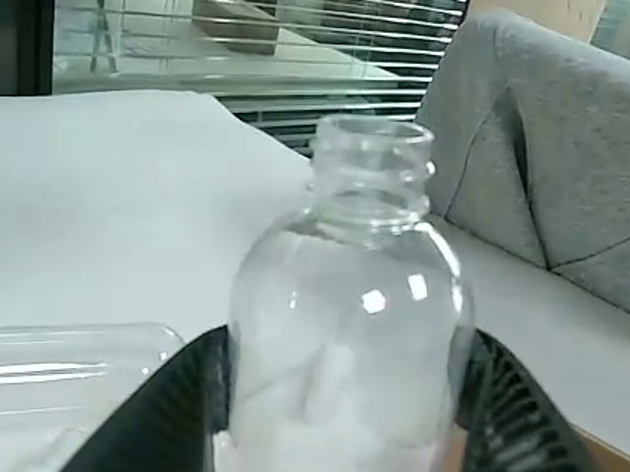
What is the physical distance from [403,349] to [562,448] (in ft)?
0.100

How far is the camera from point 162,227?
0.462 m

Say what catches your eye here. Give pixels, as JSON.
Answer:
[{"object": "open bottle", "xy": [349, 264]}]

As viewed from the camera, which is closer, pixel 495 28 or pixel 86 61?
pixel 495 28

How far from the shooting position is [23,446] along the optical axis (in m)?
0.280

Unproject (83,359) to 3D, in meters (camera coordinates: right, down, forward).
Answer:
(-0.111, 0.060, 0.331)

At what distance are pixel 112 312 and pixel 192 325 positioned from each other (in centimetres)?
4.3

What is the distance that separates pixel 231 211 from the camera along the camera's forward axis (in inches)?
19.84

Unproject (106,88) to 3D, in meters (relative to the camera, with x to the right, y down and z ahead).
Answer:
(-0.228, -0.162, 0.757)

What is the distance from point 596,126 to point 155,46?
1.923 feet

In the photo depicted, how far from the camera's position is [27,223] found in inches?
16.98

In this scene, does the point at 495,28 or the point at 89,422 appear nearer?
the point at 89,422

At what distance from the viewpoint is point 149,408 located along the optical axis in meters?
0.106

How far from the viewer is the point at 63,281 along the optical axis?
0.385m

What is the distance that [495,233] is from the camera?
0.511 meters

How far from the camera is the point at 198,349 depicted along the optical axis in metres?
0.125

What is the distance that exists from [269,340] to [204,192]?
416mm

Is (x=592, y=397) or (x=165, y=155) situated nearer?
(x=592, y=397)
